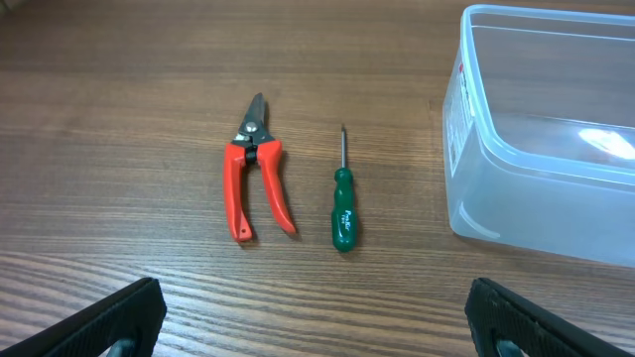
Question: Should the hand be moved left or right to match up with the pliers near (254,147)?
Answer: left

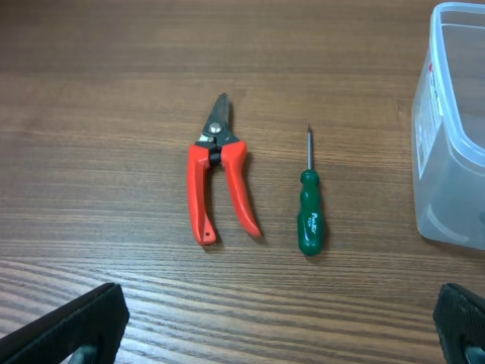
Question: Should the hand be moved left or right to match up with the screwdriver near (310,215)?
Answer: right

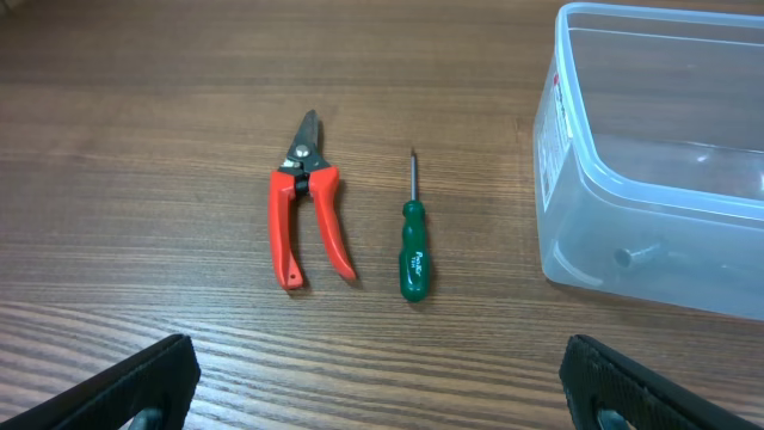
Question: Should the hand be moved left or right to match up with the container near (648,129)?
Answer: right

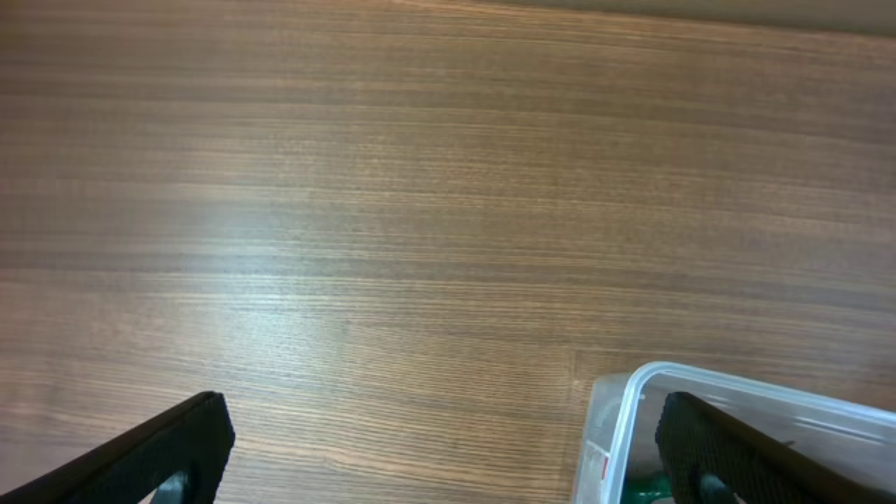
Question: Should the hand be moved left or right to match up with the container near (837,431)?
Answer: right

